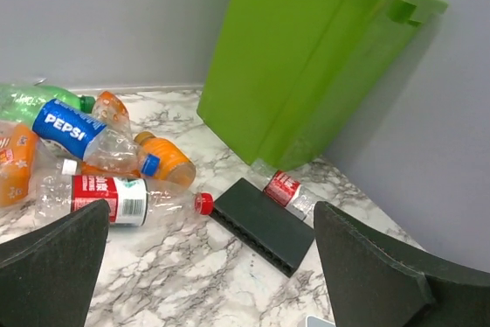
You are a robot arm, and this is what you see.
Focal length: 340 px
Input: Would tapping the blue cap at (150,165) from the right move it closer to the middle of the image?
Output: No
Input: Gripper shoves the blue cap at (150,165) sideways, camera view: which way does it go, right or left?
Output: Left
